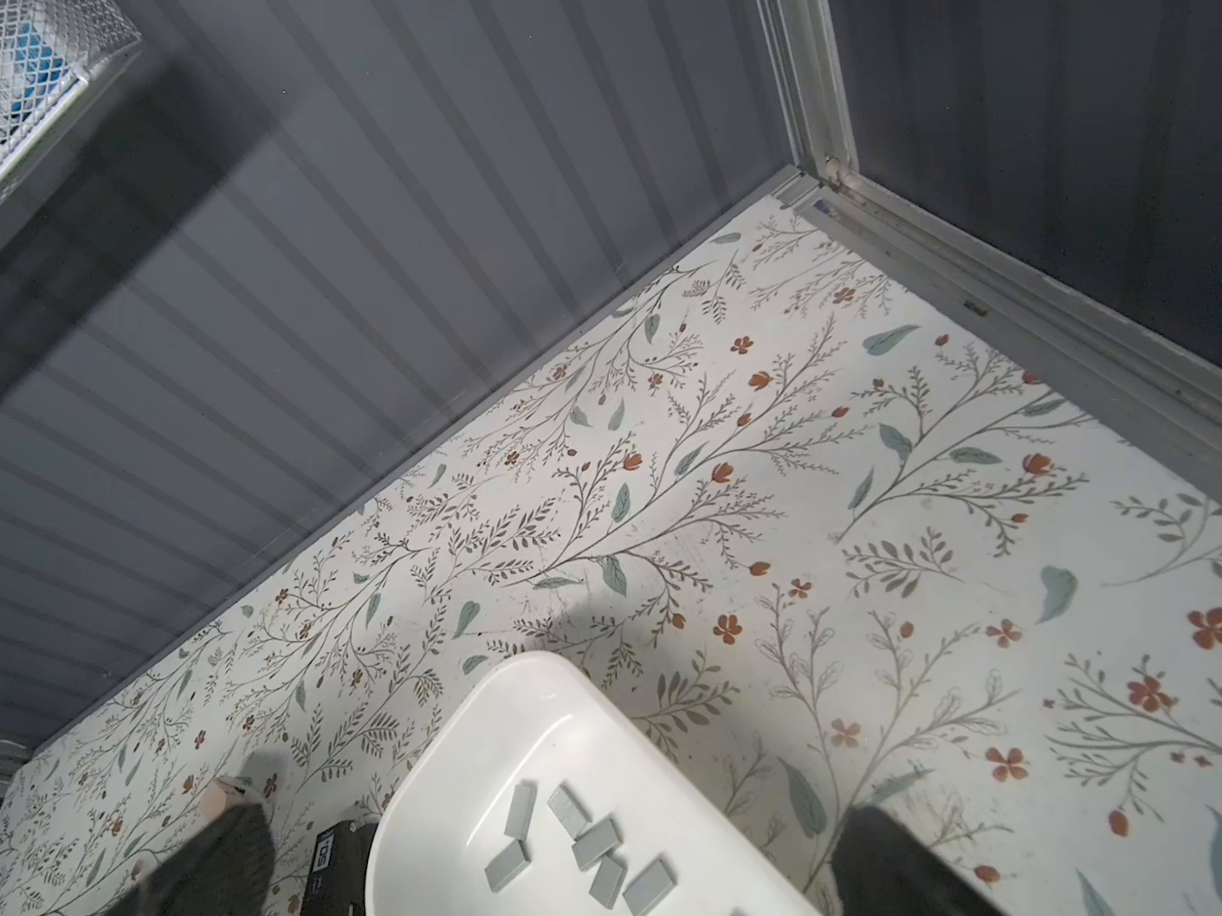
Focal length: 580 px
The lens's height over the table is 32.1 cm.
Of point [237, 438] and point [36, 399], point [237, 438] is lower.
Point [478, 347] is 3.2 cm above the table.
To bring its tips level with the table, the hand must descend 23.1 cm.
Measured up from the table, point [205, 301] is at 21.8 cm.
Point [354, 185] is 20.6 cm above the table.
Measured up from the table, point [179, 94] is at 31.6 cm.
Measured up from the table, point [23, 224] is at 33.0 cm.
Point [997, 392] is 0.0 cm above the table.
